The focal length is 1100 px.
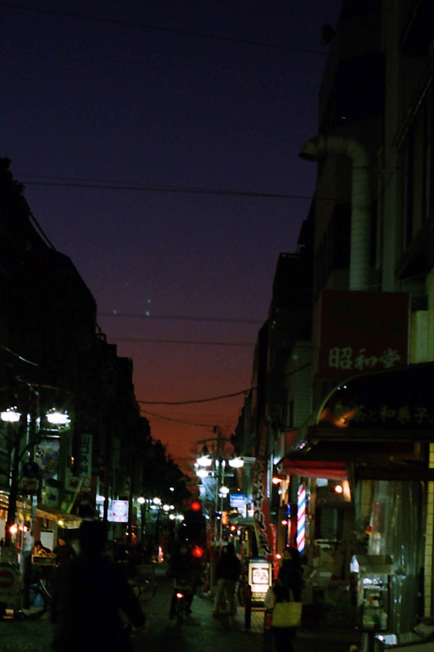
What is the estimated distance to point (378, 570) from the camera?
49.5ft

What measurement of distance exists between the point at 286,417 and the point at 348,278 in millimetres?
16899

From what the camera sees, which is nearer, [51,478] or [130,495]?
[51,478]

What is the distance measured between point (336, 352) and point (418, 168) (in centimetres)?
298

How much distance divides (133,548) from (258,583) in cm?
2167

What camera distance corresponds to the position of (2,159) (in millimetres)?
38977

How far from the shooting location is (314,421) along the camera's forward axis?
11973mm

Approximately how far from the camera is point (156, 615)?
1148 inches

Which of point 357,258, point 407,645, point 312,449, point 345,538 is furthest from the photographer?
point 345,538

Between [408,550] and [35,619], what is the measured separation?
47.2 feet

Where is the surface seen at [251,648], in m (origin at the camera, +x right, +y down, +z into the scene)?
(0.66, 6.24, 21.01)

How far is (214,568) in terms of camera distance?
30986mm

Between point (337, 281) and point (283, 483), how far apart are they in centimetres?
1058

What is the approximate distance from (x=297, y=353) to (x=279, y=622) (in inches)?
917

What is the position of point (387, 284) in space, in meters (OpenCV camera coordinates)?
(2.95, -0.71, 19.28)

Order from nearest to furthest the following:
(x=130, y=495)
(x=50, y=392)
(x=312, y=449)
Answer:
(x=312, y=449)
(x=50, y=392)
(x=130, y=495)

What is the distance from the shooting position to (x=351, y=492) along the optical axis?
17652mm

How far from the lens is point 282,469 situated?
1991 cm

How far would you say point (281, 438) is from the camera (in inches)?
1638

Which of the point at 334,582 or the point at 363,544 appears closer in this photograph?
the point at 363,544

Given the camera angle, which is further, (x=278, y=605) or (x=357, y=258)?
(x=357, y=258)

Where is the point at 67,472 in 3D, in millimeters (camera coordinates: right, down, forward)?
(-7390, 7254, 54010)

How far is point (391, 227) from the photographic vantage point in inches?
757
